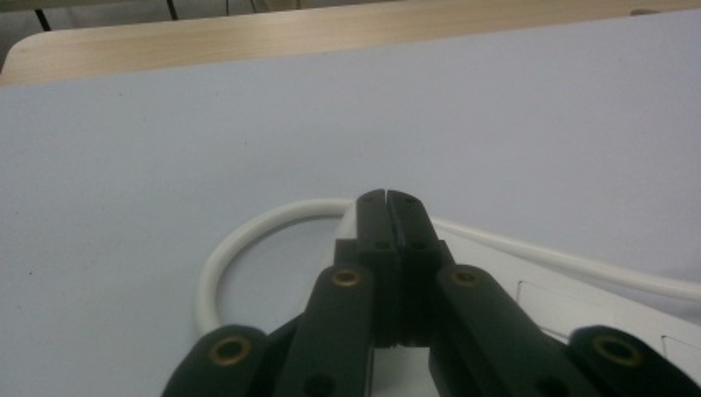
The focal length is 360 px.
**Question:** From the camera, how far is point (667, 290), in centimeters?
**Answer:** Point (667, 290) sits about 13.1 centimeters away.

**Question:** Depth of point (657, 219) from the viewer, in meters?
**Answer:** Looks like 0.173 meters.

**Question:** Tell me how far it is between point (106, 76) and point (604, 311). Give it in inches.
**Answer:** It comes to 9.9 inches.

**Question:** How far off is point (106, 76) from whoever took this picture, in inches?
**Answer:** Somewhere near 7.9 inches.

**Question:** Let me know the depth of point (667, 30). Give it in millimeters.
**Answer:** That's 296 millimeters.

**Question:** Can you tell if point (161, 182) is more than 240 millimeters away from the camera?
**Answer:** No

